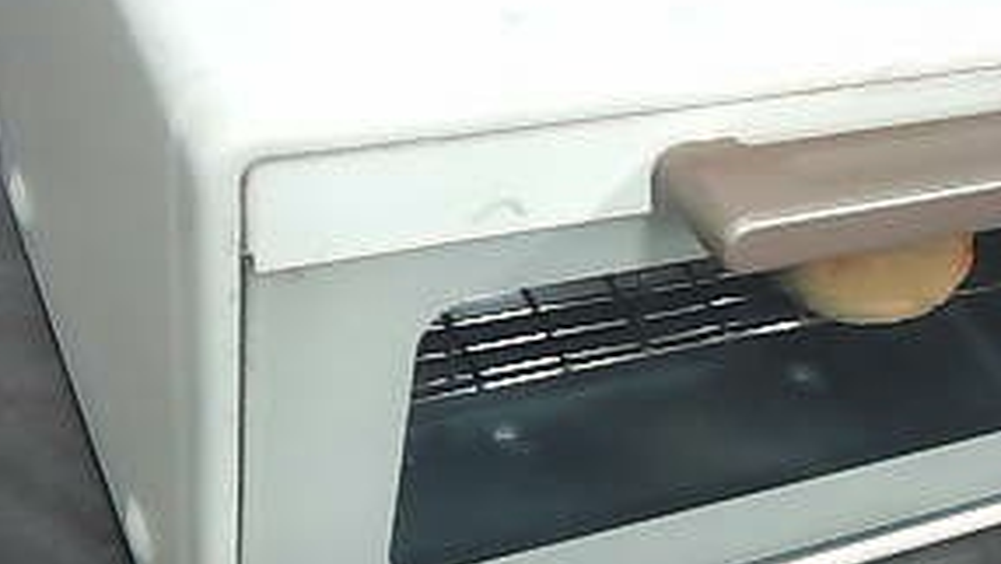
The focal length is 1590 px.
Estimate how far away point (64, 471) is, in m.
0.44
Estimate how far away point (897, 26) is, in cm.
30.2
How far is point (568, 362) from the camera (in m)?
0.47
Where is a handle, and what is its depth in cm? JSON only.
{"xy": [789, 201], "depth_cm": 28.2}
